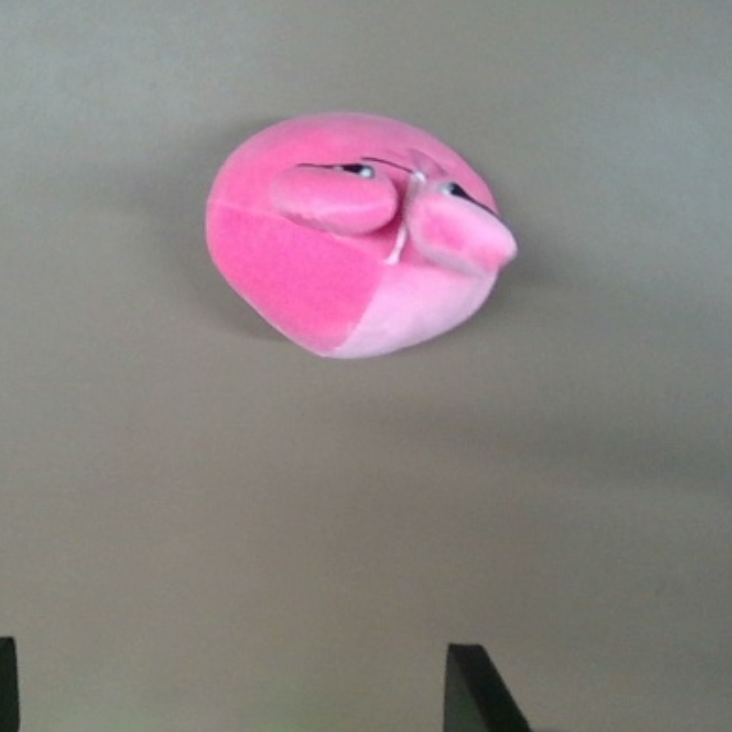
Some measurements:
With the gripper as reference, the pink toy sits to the right.
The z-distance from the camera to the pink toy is 37 centimeters.
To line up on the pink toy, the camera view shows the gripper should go up.
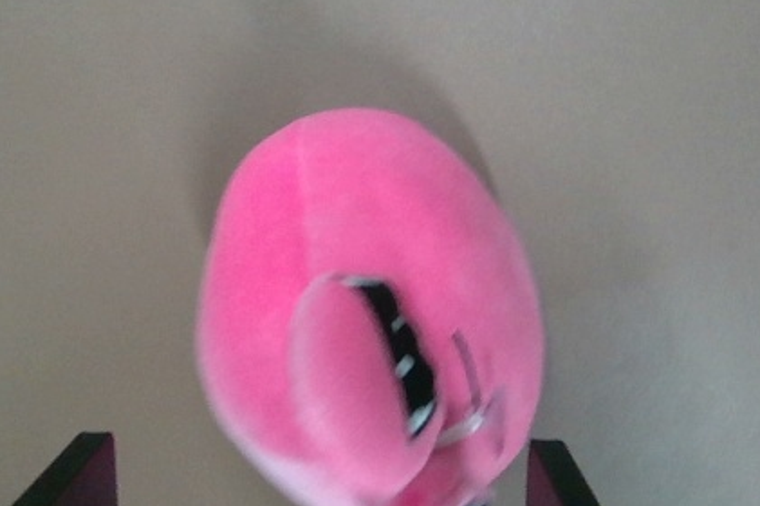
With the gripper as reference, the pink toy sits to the right.
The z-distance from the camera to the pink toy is 19 centimeters.
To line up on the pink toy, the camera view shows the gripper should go up.
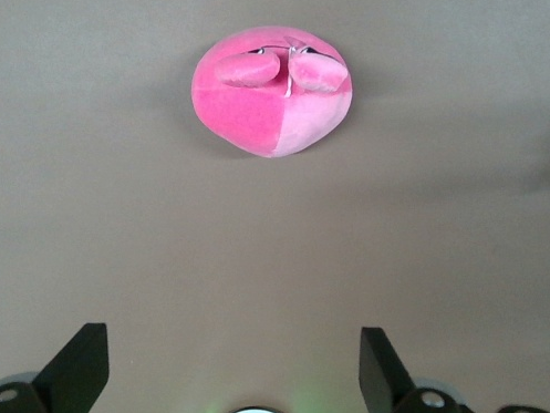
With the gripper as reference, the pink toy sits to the right.
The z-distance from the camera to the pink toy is 43 centimeters.
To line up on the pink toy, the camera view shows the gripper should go up.
